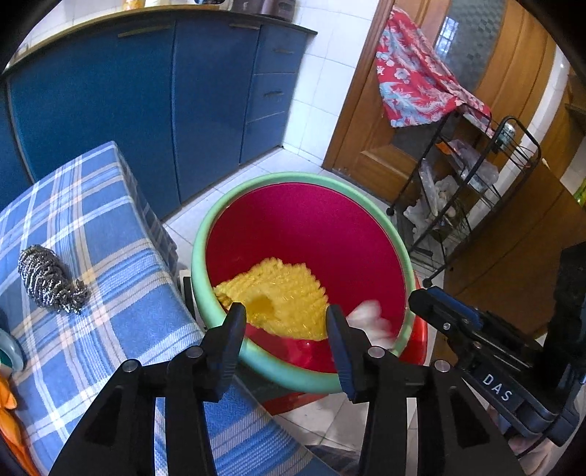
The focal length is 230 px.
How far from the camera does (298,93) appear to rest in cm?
104.1

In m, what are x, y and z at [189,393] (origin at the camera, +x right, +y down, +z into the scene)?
(-0.030, 0.044, 0.054)

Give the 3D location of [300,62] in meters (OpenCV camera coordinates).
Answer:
(0.064, -0.983, 0.880)

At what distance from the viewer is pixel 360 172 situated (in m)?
1.189

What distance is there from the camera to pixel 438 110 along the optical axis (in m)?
0.597

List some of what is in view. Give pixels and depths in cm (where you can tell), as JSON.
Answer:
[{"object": "yellow knitted cloth", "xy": [282, 297]}, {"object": "steel wool scrubber", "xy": [49, 280]}, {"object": "blurred white crumpled tissue", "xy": [370, 322]}, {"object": "blue plaid cloth", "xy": [110, 322], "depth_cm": 11.4}, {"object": "black wire rack", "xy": [475, 189]}]

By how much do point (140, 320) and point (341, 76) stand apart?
1241mm

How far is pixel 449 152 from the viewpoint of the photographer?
674 mm

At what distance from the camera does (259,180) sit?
0.833 feet

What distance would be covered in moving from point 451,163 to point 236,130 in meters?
0.894

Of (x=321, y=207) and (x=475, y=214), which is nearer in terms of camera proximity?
(x=321, y=207)

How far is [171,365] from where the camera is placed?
0.066m

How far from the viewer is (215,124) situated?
749mm

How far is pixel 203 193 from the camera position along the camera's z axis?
96.4 cm

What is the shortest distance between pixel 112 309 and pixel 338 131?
4.071ft

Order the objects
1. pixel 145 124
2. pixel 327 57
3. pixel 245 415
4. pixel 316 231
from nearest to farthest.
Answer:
pixel 245 415 < pixel 316 231 < pixel 145 124 < pixel 327 57

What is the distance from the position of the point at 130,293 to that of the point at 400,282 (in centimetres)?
28.0

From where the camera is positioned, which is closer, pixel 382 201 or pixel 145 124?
pixel 145 124
